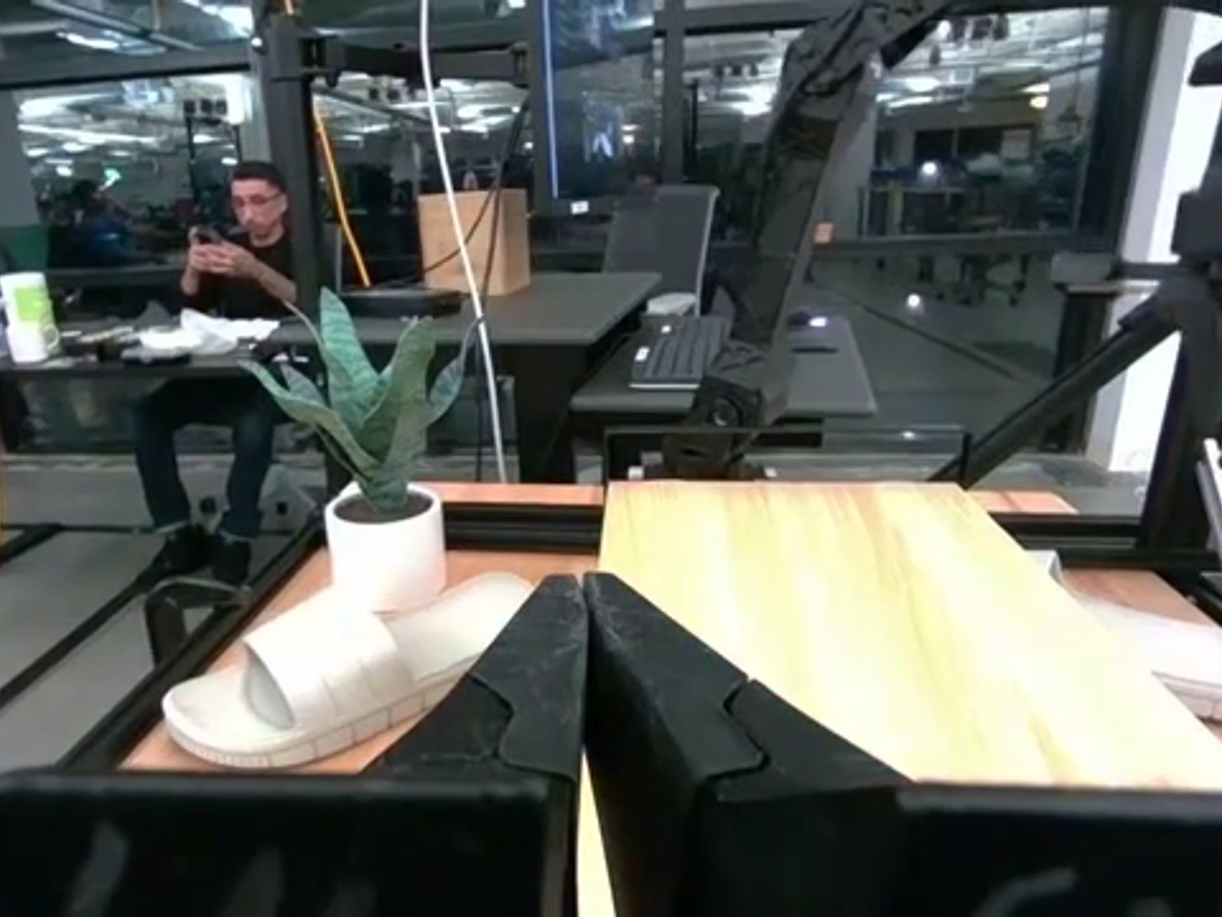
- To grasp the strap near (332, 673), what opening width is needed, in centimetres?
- ~9.4 cm
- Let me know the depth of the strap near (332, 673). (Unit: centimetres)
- ~49.5 cm
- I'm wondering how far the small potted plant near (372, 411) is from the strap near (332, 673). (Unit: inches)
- ~8.2 in
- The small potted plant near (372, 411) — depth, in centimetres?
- ~62.1 cm
